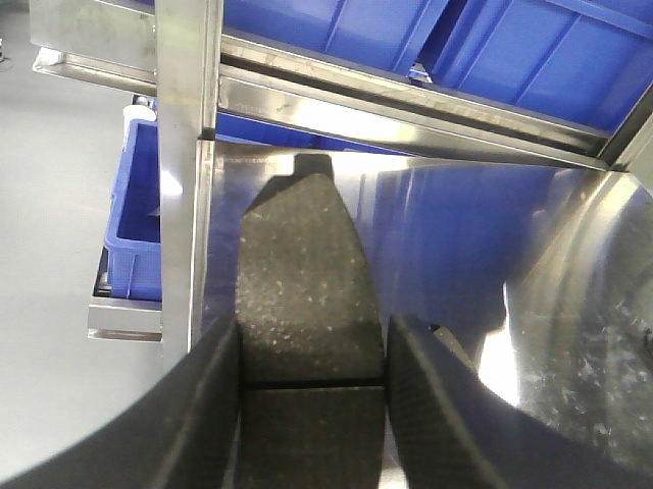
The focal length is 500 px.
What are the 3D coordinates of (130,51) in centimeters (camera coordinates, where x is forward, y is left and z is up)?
(55.1, 20.3, 18.7)

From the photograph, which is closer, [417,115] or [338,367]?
[338,367]

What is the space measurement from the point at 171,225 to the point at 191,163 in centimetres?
10.6

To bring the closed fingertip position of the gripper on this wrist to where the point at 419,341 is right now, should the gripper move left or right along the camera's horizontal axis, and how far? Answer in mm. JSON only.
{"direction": "right", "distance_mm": 20}

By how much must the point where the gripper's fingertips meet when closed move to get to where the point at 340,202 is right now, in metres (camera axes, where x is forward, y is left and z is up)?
(0.003, -0.006, 0.035)

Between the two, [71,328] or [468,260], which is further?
[71,328]

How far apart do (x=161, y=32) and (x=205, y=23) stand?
0.143 ft

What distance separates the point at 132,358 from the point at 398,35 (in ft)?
3.214

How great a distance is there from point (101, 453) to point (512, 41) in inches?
28.13

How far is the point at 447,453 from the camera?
75 millimetres

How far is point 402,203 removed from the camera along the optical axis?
564 mm

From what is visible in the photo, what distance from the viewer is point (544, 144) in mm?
732

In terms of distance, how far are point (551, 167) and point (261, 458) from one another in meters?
0.683

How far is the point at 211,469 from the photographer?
85 mm

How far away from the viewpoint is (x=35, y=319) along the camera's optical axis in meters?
1.239

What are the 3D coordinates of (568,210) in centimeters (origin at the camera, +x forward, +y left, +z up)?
(62.4, -31.2, 1.5)

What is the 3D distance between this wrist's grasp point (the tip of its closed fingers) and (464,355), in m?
0.334

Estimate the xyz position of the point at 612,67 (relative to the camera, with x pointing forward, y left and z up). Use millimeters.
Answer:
(708, -415, 217)

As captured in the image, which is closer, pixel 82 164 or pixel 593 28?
pixel 593 28

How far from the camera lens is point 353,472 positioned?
0.363 ft

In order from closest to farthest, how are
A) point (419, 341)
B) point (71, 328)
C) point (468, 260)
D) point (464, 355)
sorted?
point (419, 341), point (464, 355), point (468, 260), point (71, 328)

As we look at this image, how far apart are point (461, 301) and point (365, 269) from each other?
0.388m

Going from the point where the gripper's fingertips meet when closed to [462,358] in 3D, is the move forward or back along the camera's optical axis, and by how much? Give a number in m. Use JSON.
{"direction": "forward", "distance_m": 0.297}

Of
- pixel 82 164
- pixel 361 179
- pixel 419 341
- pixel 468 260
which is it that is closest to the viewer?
pixel 419 341

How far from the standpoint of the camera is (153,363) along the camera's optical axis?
1.227m

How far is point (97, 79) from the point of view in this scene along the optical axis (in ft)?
1.917

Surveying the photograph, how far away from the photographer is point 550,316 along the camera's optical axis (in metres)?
0.487
